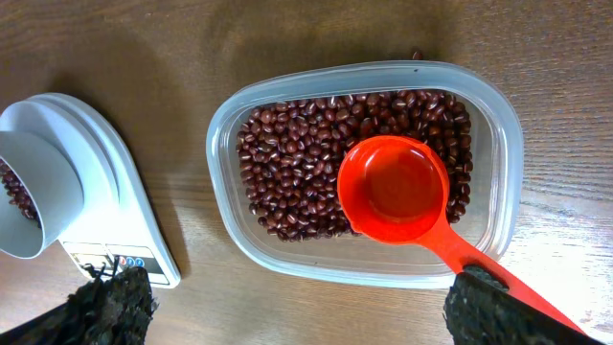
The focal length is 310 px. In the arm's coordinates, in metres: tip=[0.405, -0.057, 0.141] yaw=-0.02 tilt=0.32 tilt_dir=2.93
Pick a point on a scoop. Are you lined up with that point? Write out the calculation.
Scoop: at (393, 182)
Where the gripper would land: (357, 174)
Error right in the picture ≈ 0.020 m
Error up in the picture ≈ -0.005 m
Picture right, in the arm's axes = (cos(yaw), sin(yaw)) = (cos(-0.02), sin(-0.02)) = (1.000, -0.020)
Picture up, in the arm's axes = (-sin(yaw), cos(yaw)) = (0.020, 1.000)
Move = error right × picture right + error up × picture up = 0.020 × (1.000, -0.020) + (-0.005) × (0.020, 1.000) = (0.020, -0.005) m
New position = tip + move = (0.405, -0.057) + (0.020, -0.005) = (0.425, -0.062) m
Length of the move = √(0.020² + (-0.005)²) = 0.021 m
Lined up (within 0.02 m)? 0.021 ≥ 0.02, so no
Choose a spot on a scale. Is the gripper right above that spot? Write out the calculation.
Scale: at (113, 231)
Where the gripper would land: (357, 174)
Error right in the picture ≈ -0.257 m
Error up in the picture ≈ -0.111 m
Picture right, in the arm's axes = (cos(yaw), sin(yaw)) = (cos(-0.02), sin(-0.02)) = (1.000, -0.020)
Picture up, in the arm's axes = (-sin(yaw), cos(yaw)) = (0.020, 1.000)
Move = error right × picture right + error up × picture up = -0.257 × (1.000, -0.020) + (-0.111) × (0.020, 1.000) = (-0.259, -0.106) m
New position = tip + move = (0.405, -0.057) + (-0.259, -0.106) = (0.146, -0.163) m
Length of the move = √((-0.259)² + (-0.106)²) = 0.280 m
Lined up (within 0.02 m)? 0.280 ≥ 0.02, so no
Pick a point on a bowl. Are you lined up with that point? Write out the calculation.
Bowl: at (41, 168)
Where the gripper would land: (357, 174)
Error right in the picture ≈ -0.258 m
Error up in the picture ≈ -0.023 m
Picture right, in the arm's axes = (cos(yaw), sin(yaw)) = (cos(-0.02), sin(-0.02)) = (1.000, -0.020)
Picture up, in the arm's axes = (-sin(yaw), cos(yaw)) = (0.020, 1.000)
Move = error right × picture right + error up × picture up = -0.258 × (1.000, -0.020) + (-0.023) × (0.020, 1.000) = (-0.258, -0.018) m
New position = tip + move = (0.405, -0.057) + (-0.258, -0.018) = (0.147, -0.075) m
Length of the move = √((-0.258)² + (-0.018)²) = 0.259 m
Lined up (within 0.02 m)? 0.259 ≥ 0.02, so no
